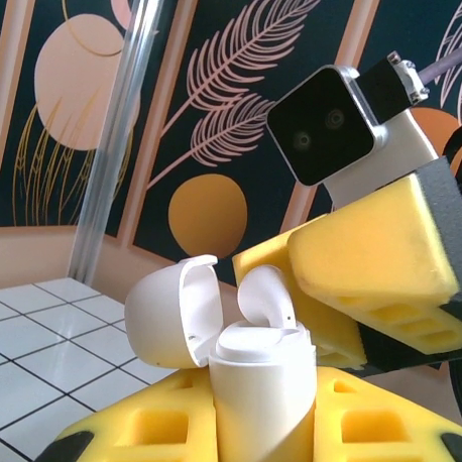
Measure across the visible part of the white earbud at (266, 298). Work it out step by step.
True size: about 1.3 cm
Edge pixels: (238, 305), (288, 294)
Size in pixels = sqrt((288 - 238)^2 + (305 - 294)^2) = 51 px
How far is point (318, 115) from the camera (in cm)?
17.3
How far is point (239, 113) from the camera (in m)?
0.784
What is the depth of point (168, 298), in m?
0.072
